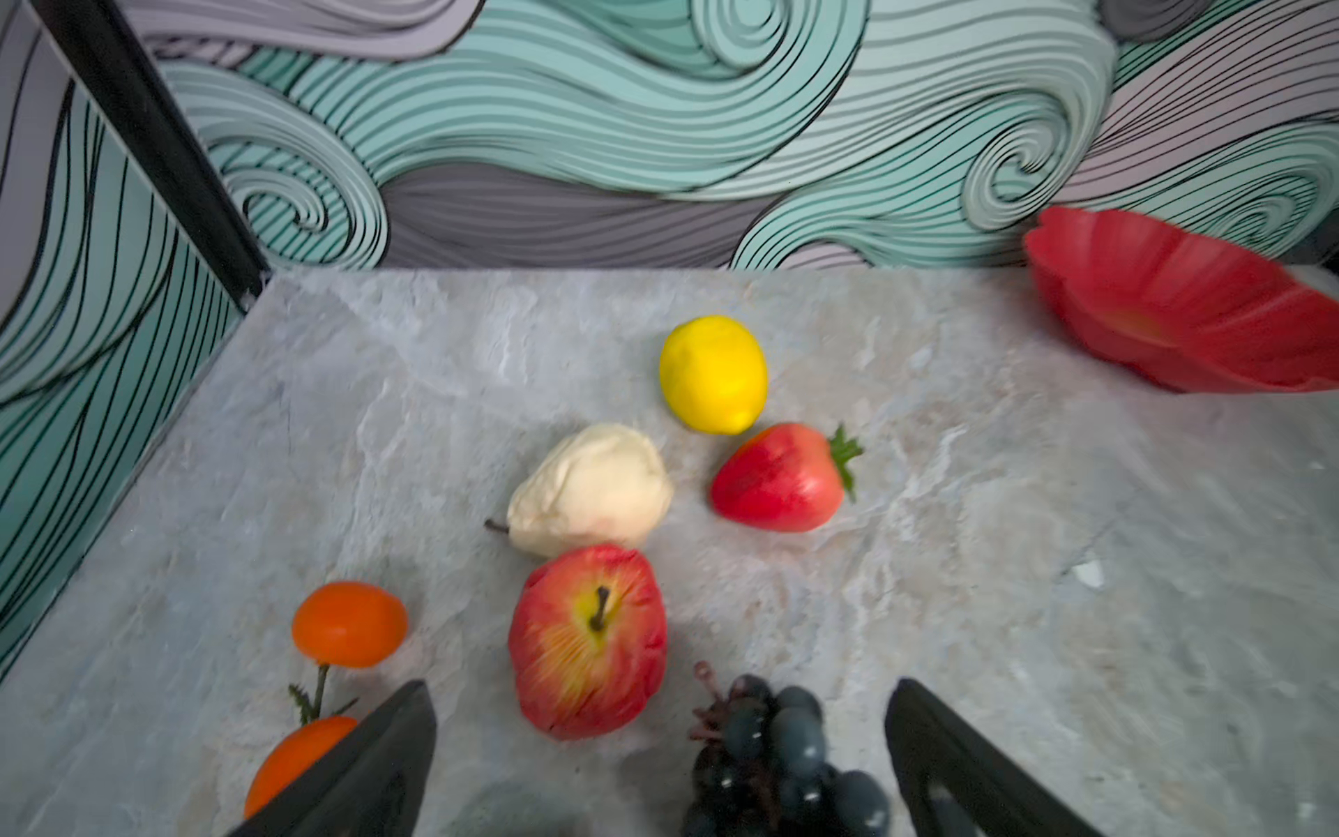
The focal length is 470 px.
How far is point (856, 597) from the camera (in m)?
0.258
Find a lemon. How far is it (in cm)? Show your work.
Position in the image: (713, 375)
Opposite edges: (714, 315), (714, 434)
Apparent size = 434 - 315 = 119 px
Real size ≈ 7.1 cm
Depth = focal length × real size / apparent size = 470 × 7.1 / 119 = 28.0 cm
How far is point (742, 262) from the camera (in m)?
0.473
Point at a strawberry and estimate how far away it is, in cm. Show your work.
Position in the image: (778, 478)
Opposite edges: (719, 472), (852, 482)
Apparent size = √((852 - 719)² + (482 - 472)²) = 133 px
Real size ≈ 7.3 cm
Depth = focal length × real size / apparent size = 470 × 7.3 / 133 = 25.8 cm
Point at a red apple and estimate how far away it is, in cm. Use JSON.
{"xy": [586, 642], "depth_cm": 17.2}
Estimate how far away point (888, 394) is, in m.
0.357
